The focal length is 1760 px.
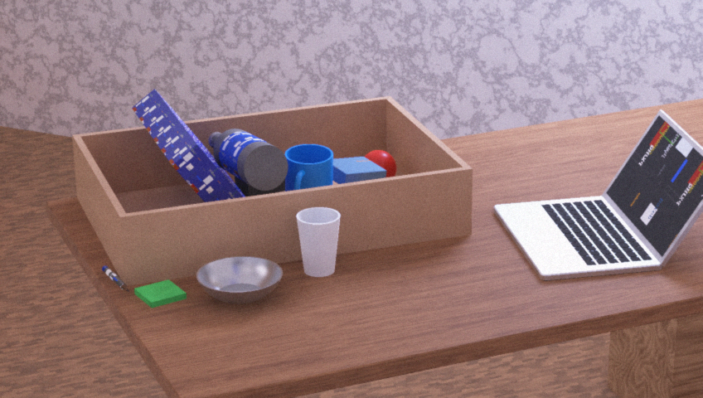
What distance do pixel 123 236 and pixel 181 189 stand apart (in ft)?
1.365

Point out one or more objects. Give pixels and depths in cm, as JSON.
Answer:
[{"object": "laptop", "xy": [618, 216], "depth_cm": 302.8}, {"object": "box", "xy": [185, 150], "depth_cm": 285.6}]

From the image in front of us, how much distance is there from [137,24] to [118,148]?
8.956 ft

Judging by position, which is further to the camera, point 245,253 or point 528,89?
point 528,89

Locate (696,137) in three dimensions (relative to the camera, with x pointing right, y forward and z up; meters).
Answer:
(0.672, 3.422, 0.120)

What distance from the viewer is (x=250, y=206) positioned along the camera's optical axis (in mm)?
2837

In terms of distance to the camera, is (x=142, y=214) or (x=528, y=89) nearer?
(x=142, y=214)

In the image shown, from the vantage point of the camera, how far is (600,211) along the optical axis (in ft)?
10.014

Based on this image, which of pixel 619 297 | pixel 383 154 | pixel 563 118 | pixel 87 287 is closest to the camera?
pixel 619 297

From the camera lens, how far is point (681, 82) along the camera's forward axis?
5104 millimetres

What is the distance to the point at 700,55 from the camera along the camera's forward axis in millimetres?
5051

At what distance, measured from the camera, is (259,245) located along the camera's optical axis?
9.406 feet

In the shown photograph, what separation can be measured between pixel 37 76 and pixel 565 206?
335.4 cm

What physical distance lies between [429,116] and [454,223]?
2.528 meters

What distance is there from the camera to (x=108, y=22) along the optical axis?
5859 mm

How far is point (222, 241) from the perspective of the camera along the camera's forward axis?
111.92 inches

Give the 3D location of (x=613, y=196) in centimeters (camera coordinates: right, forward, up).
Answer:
(45.8, 307.8, 0.4)

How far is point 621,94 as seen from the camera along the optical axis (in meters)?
5.193
